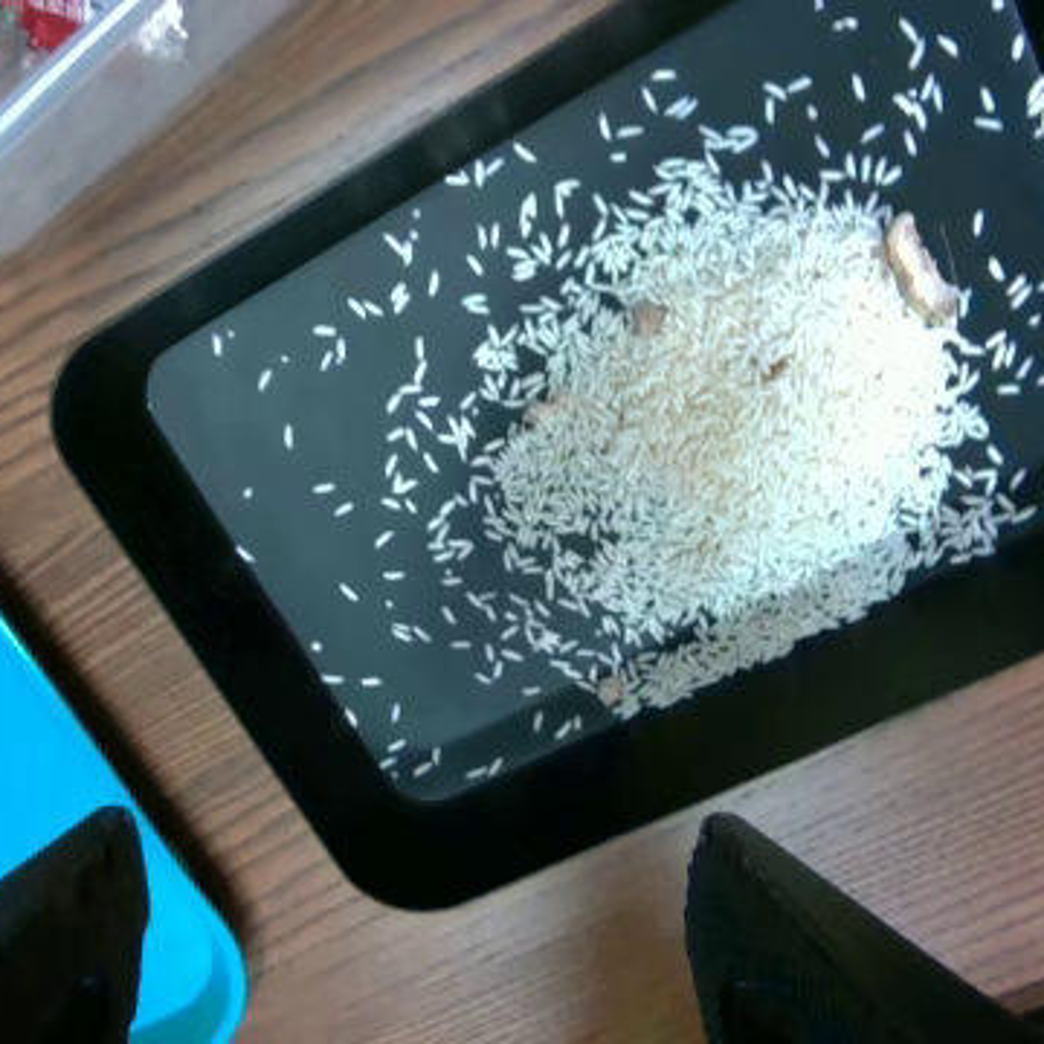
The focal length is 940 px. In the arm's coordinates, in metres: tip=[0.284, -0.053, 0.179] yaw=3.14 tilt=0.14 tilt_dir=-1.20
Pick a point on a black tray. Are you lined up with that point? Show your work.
Black tray: at (430, 845)
Where the gripper would land: (449, 450)
Gap right in the picture: about -0.004 m
Gap up in the picture: about -0.123 m
Picture right, in the arm's axes = (cos(yaw), sin(yaw)) = (cos(3.14), sin(3.14)) = (-1.000, 0.002)
Picture up, in the arm's axes = (-sin(yaw), cos(yaw)) = (-0.002, -1.000)
Move = gap right * picture right + gap up * picture up = -0.004 * (-1.000, 0.002) + (-0.123) * (-0.002, -1.000) = (0.004, 0.123) m
Target = tip + move = (0.284, -0.053) + (0.004, 0.123) = (0.288, 0.070) m
Distance to move = sqrt(0.004^2 + 0.123^2) = 0.123 m
Lined up (within 0.02 m)? 0.123 >= 0.02, so no
